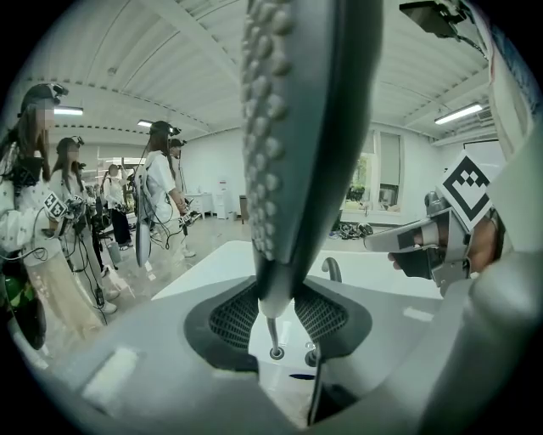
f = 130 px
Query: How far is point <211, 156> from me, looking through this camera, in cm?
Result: 345.2 cm
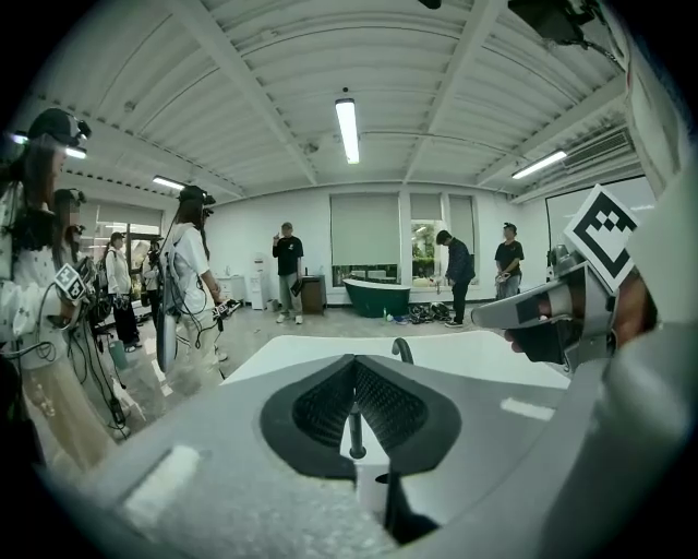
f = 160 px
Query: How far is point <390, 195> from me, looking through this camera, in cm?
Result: 337.1 cm
